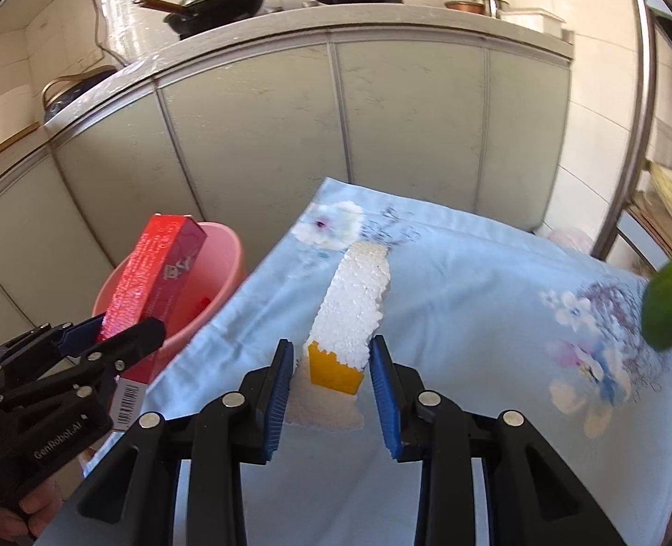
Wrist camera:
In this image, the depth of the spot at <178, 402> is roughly 19 centimetres.
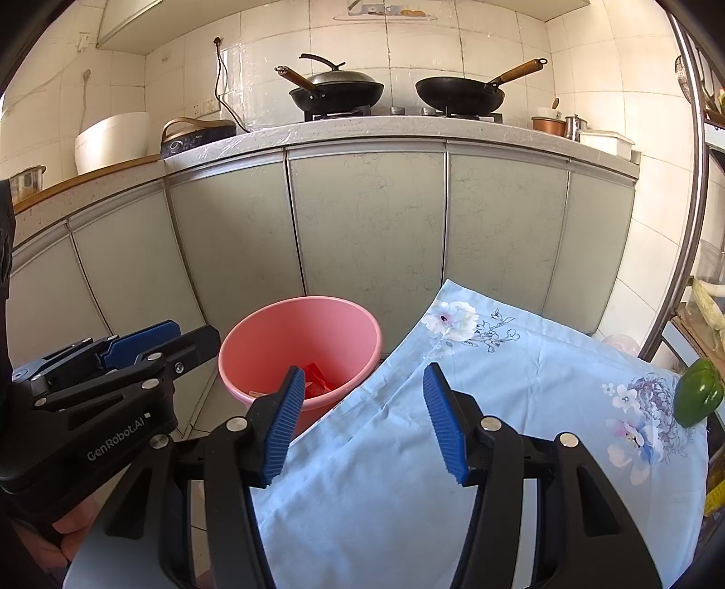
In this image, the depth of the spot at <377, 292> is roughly 80 centimetres.
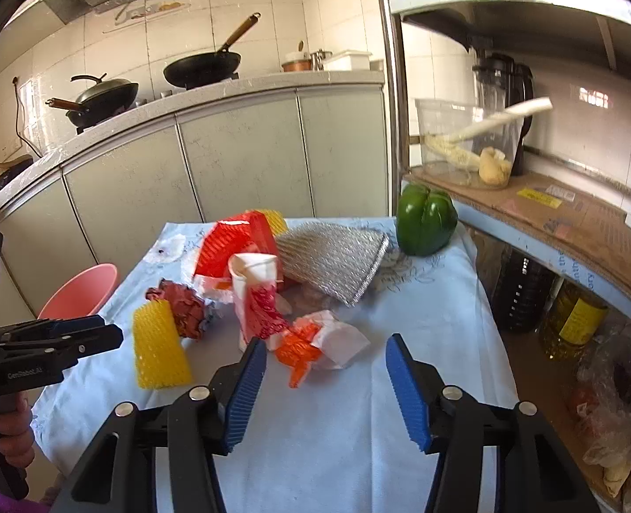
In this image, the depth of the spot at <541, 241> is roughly 29 centimetres.
